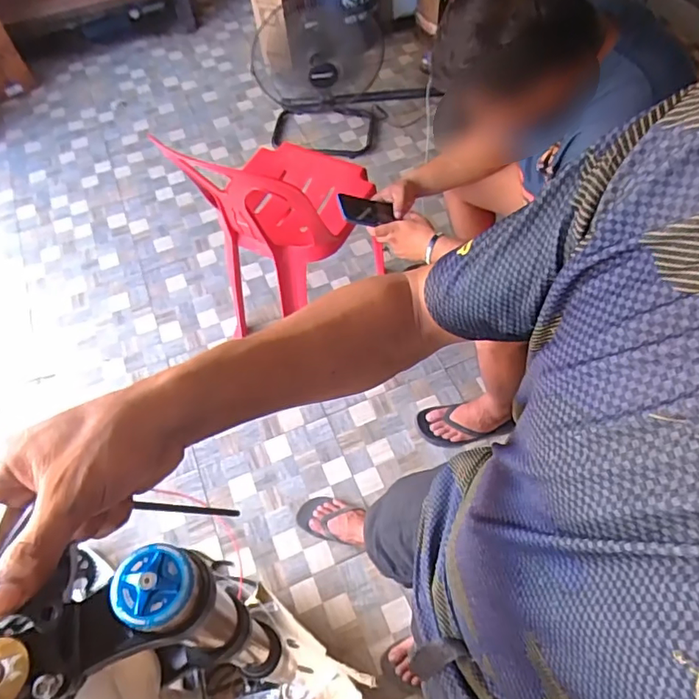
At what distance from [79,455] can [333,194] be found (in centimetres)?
128.0

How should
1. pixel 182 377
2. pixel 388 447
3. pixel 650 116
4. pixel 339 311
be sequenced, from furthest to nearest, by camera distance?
pixel 388 447 → pixel 339 311 → pixel 182 377 → pixel 650 116

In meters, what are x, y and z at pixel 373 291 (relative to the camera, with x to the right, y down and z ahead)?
(0.019, -0.045, 0.413)

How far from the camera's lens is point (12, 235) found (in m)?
2.051

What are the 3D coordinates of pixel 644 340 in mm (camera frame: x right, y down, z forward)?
(132, -4, 234)

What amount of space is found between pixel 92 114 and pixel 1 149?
1.370 feet

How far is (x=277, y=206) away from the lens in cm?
140.5

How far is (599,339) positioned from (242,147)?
88.02 inches

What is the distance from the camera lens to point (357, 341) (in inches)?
15.86

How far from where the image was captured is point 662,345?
0.219 metres

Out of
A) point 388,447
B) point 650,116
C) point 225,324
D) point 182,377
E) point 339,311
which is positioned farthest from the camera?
point 225,324

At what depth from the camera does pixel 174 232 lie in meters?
2.022

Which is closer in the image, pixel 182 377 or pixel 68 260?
pixel 182 377

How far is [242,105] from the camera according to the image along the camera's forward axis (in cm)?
239.5

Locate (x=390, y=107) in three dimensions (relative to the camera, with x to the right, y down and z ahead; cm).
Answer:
(17.6, -104.3, 225.7)

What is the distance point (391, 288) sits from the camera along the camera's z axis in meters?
0.417

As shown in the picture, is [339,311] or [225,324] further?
[225,324]

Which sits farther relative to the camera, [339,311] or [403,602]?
[403,602]

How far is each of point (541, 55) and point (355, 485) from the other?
111.2cm

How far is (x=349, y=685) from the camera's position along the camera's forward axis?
1.099 metres

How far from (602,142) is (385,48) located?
2563mm

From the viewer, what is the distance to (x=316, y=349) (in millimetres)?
387

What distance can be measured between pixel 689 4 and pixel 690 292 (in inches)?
58.12
